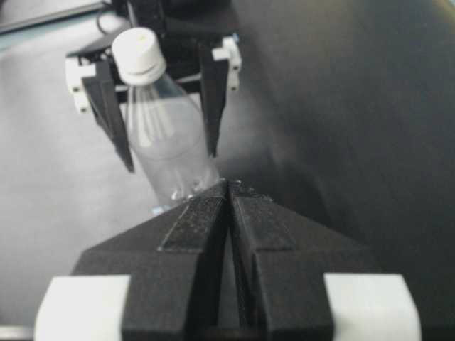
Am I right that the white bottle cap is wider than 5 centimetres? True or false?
false
